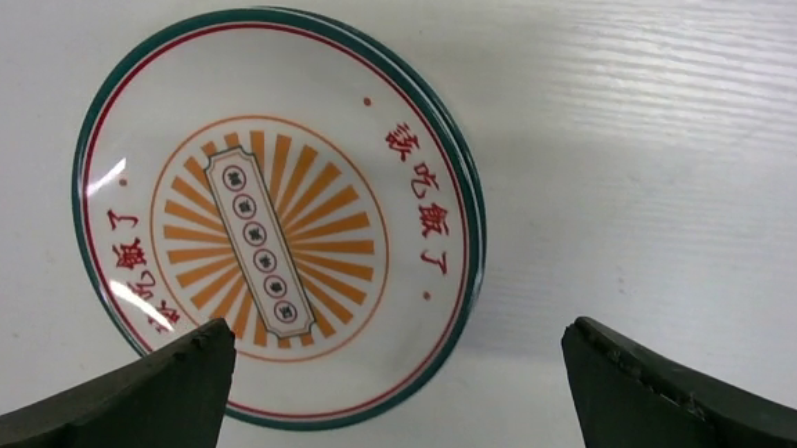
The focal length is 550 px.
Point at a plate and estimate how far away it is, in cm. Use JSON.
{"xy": [276, 184], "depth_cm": 22.6}
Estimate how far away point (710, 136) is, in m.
0.199
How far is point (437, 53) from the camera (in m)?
0.212
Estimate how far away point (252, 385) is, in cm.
25.3
